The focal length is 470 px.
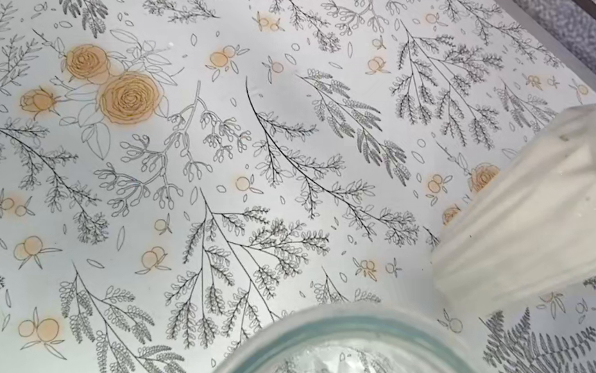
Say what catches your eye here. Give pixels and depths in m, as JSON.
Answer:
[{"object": "white ribbed ceramic vase", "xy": [594, 192], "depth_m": 0.150}]

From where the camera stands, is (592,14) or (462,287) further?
(592,14)

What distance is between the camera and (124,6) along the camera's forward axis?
0.354 meters

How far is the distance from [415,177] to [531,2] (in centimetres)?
21.6

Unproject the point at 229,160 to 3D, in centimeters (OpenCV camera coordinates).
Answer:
(-4.3, -1.6, 31.5)

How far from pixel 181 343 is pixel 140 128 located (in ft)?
0.432

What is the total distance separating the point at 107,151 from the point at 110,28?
0.092 meters

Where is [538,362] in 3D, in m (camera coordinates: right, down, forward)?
(0.149, 0.101, 0.277)

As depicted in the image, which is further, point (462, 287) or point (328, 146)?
point (328, 146)

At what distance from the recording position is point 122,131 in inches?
12.53

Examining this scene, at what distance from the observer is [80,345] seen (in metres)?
0.271

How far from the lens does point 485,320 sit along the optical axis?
0.934 feet

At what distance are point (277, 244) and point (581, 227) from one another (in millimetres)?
180

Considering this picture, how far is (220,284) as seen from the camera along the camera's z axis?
0.938 feet

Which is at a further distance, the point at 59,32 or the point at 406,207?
the point at 59,32

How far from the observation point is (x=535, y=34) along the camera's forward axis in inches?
14.74

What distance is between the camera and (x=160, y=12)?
1.164 ft

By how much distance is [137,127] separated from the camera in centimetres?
32.0
